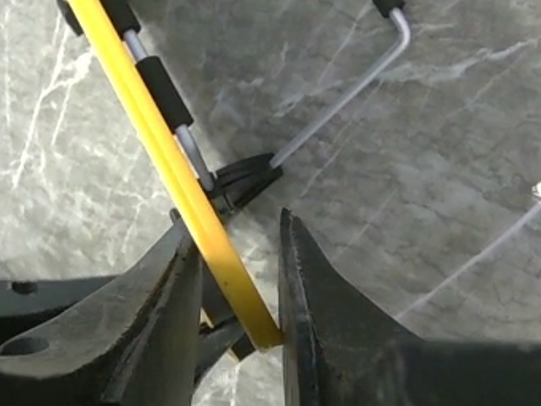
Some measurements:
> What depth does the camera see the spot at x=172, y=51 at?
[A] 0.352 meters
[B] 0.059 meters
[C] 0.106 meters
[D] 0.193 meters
[A]
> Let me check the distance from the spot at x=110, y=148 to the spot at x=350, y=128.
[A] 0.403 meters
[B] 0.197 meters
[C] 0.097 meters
[B]
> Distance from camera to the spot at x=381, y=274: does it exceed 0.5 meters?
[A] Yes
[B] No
[B]
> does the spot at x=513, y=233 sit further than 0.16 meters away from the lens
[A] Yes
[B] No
[A]
